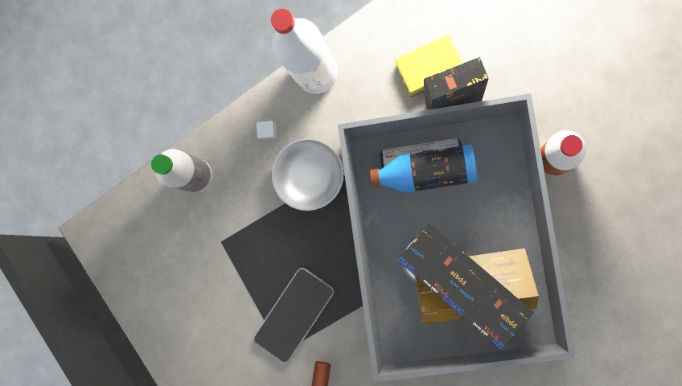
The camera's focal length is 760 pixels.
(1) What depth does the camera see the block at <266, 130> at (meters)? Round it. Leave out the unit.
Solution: 1.3
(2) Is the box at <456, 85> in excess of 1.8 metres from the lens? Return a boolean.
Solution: false
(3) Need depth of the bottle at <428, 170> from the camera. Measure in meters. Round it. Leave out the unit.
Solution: 1.2
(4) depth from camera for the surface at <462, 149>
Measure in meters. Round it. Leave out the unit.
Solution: 1.2
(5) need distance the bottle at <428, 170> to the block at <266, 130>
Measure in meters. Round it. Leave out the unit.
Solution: 0.3
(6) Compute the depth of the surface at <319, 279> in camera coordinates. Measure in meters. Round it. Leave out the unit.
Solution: 1.3
